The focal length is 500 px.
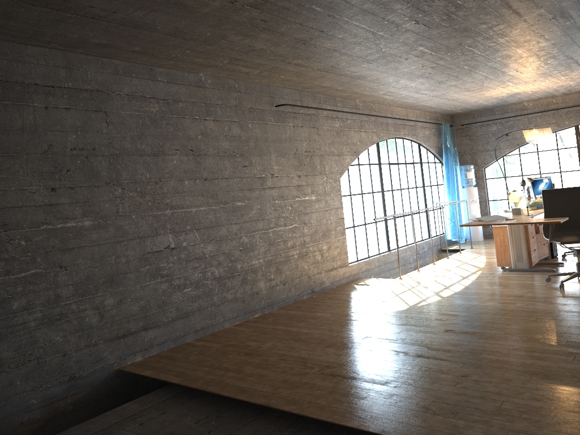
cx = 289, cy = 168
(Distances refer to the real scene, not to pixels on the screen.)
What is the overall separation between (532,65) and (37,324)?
591 centimetres

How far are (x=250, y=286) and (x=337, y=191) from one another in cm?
201

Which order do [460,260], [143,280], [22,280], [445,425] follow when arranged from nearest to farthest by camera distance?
[445,425]
[22,280]
[143,280]
[460,260]

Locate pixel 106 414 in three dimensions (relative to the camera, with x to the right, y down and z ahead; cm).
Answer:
(-120, 160, 327)

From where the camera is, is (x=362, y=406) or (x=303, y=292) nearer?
(x=362, y=406)

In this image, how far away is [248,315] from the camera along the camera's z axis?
16.9 feet

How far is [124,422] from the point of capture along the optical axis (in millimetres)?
3119

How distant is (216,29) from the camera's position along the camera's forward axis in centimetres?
374

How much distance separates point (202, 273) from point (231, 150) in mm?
1291

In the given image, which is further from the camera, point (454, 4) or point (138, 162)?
point (138, 162)

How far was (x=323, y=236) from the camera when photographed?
6304mm

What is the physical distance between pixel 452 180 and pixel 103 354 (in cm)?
710

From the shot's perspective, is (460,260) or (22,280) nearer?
(22,280)

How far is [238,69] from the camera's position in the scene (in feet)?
16.2

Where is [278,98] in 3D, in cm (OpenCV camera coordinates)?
(-14, -83, 591)

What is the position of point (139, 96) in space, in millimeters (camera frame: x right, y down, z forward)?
(-1326, -636, 4393)

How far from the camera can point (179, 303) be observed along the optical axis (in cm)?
449

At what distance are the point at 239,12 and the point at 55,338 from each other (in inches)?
105

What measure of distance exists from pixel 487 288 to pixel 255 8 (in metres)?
4.00

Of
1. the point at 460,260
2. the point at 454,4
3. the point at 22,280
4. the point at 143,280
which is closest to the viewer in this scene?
the point at 22,280

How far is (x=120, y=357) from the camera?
13.1 ft

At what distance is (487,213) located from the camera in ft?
32.1

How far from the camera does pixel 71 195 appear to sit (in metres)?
3.82
